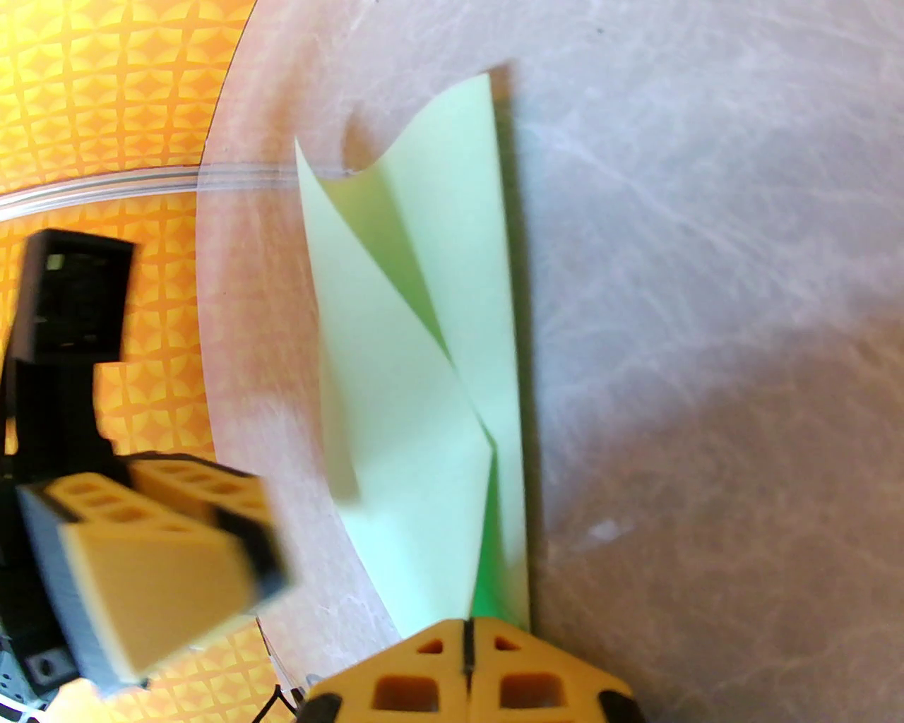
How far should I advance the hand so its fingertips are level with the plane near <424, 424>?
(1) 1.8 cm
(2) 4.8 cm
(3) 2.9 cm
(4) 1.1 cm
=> 3
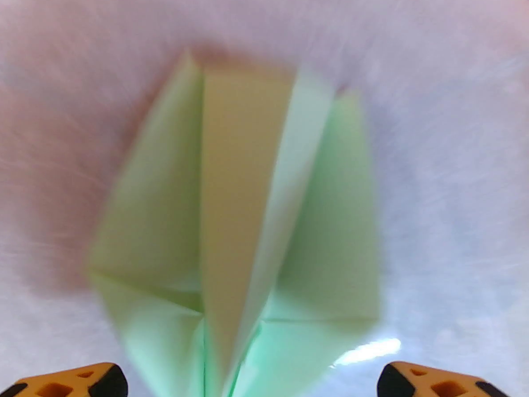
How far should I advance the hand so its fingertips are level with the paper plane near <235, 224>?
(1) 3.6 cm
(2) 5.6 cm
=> 2
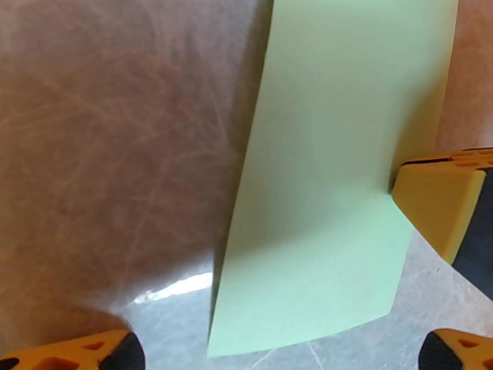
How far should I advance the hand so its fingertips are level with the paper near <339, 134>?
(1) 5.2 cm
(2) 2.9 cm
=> 1
